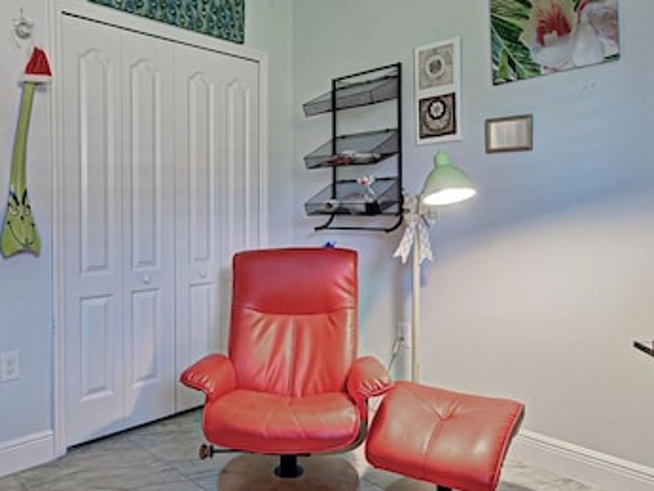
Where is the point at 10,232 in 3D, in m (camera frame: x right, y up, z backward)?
(-1.35, 0.06, -2.39)

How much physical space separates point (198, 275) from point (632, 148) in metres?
2.31

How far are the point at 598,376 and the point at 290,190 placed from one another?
2093mm

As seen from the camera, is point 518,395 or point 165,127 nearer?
point 518,395

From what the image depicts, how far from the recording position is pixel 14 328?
8.13 ft

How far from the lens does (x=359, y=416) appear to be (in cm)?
204

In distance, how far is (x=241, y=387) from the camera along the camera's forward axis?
2396 mm

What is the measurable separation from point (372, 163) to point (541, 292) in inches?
46.2

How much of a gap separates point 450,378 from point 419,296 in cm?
43

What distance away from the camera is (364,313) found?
10.4 ft

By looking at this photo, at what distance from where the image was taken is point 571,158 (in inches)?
89.6

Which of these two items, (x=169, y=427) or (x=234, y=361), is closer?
(x=234, y=361)

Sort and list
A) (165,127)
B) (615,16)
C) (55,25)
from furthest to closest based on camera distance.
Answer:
(165,127), (55,25), (615,16)

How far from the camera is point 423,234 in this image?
8.40 feet

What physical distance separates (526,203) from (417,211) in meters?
0.48

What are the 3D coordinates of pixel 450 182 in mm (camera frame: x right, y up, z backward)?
(506, 256, -2228)

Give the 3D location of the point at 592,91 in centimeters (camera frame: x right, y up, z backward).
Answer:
(108, 63, -221)

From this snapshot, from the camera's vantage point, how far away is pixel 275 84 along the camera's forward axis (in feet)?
11.5

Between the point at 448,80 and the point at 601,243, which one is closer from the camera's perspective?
the point at 601,243

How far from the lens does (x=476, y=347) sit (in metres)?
2.63

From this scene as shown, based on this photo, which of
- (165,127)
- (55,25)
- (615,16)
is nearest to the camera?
(615,16)

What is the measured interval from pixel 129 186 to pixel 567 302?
2.19 meters

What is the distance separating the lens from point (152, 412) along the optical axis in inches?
120
